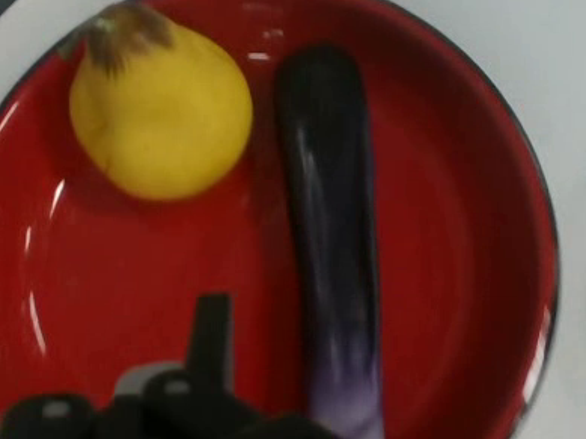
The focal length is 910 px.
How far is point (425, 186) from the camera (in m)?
0.394
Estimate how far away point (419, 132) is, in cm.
39.9
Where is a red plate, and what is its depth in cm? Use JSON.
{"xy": [448, 154], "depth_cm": 39.4}
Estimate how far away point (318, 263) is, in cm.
36.5
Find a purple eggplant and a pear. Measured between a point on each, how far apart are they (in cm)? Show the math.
Purple eggplant: at (330, 228), depth ≈ 36.8 cm
Pear: at (164, 107), depth ≈ 36.0 cm
Gap across the image ≈ 8.2 cm
Depth gap = 36.8 − 36.0 = 0.8 cm
Straight-line distance = √(gap across the image² + depth gap²) = √(8.2² + 0.8²) = 8.2 cm
